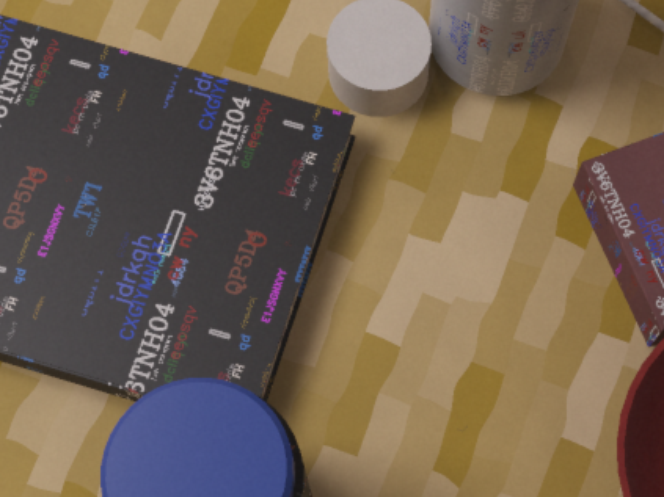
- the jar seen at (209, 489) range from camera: 0.427 metres
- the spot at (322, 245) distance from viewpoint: 0.588 metres
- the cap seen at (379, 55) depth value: 0.585 metres
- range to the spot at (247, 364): 0.548 metres
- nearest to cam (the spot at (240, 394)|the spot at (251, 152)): the spot at (240, 394)
